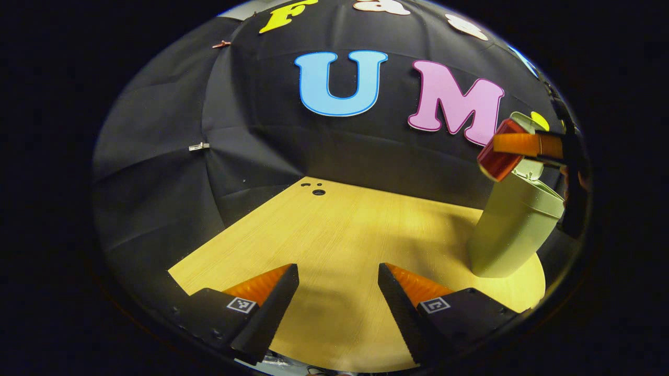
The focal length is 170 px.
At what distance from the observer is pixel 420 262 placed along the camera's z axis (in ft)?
1.13

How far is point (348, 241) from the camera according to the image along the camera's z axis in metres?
0.42

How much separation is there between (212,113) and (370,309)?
3.072 ft

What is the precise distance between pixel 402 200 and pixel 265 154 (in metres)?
0.65

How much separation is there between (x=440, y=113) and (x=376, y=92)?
229 mm

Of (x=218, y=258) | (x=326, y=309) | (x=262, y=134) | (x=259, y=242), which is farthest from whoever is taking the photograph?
(x=262, y=134)

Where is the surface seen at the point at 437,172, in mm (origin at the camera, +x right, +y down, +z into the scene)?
(390, -91, 549)

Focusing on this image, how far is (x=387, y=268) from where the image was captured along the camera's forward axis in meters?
0.14

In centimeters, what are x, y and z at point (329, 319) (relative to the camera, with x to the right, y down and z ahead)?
(-1.0, 24.5, 20.9)

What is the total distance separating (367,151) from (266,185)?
513 mm

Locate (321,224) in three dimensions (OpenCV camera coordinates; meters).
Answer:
(-0.040, 0.104, 0.480)

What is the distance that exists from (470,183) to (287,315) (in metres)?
0.76

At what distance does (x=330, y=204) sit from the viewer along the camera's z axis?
1.944ft

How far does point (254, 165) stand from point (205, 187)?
0.889 feet

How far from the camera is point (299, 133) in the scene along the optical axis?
0.64 m

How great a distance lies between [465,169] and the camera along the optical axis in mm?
487

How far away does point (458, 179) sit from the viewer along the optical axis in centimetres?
52.6

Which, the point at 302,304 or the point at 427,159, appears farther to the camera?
the point at 427,159

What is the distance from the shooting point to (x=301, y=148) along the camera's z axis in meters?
0.68

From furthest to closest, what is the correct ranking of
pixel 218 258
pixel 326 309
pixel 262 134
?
pixel 262 134 > pixel 218 258 > pixel 326 309

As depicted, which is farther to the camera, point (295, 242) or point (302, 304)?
point (295, 242)

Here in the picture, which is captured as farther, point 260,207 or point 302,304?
point 260,207

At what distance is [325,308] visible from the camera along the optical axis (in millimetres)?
231
